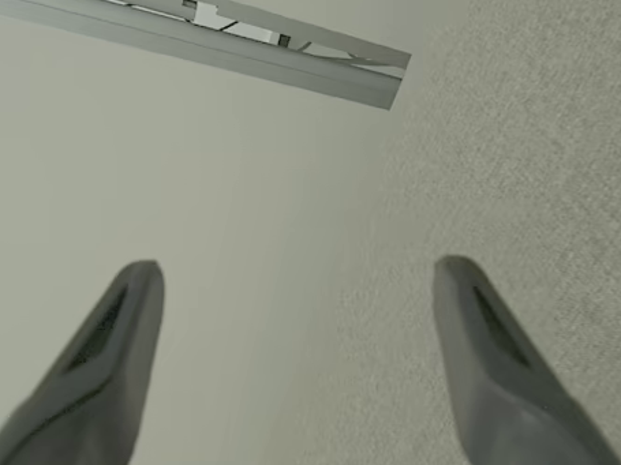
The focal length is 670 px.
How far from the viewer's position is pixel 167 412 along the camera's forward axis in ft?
2.83

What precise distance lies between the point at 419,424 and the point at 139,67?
18.07 inches

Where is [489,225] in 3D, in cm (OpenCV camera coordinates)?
(6.9, -0.3, 26.2)

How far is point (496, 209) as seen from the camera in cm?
26.0

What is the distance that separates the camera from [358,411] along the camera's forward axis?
0.35 meters

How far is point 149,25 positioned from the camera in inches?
23.67

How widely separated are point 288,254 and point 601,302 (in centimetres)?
57.0

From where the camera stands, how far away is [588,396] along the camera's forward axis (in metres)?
0.20

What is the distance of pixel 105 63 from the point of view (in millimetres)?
612

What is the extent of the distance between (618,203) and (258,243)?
0.57m

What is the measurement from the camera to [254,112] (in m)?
0.66

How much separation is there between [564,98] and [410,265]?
0.391ft

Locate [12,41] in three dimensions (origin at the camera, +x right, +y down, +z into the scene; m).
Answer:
(-0.269, -0.172, 0.584)

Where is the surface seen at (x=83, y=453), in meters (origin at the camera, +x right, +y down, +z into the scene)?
(-0.026, 0.025, 0.079)

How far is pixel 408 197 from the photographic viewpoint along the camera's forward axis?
1.137ft

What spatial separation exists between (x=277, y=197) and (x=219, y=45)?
0.573ft

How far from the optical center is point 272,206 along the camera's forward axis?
2.369 ft
